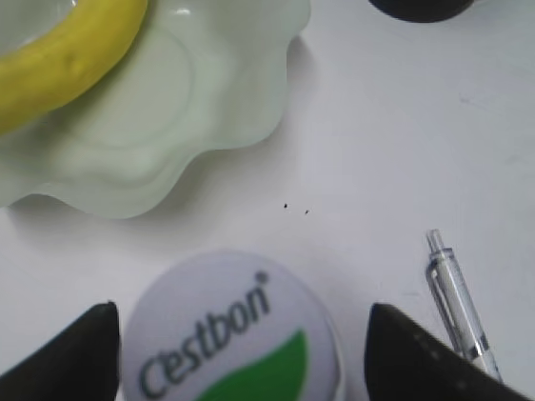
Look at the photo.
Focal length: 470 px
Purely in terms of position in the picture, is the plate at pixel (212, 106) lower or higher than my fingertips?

Higher

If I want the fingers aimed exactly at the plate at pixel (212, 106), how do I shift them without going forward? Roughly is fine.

Left: 14 mm and up: 34 mm

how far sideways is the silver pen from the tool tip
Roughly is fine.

Right: 111 mm

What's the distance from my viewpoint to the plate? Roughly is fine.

275 mm

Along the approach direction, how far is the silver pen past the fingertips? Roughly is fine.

105 mm

